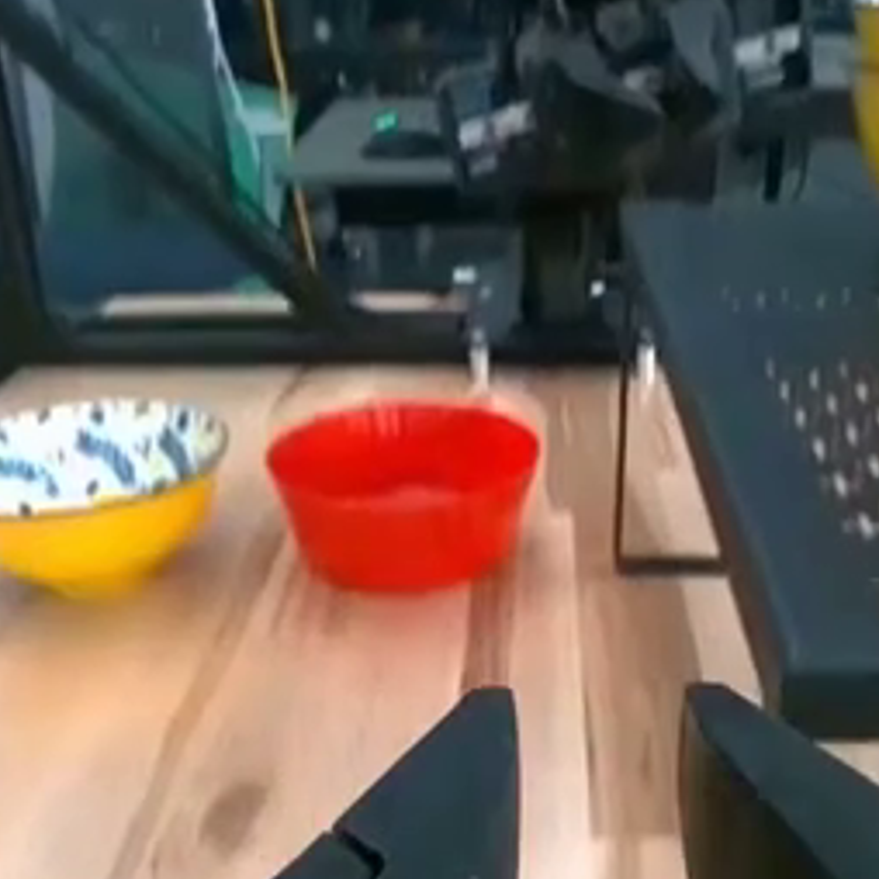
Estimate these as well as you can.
Tell me how wide the red bowl at (399, 472) is. I need it in mm.
100 millimetres

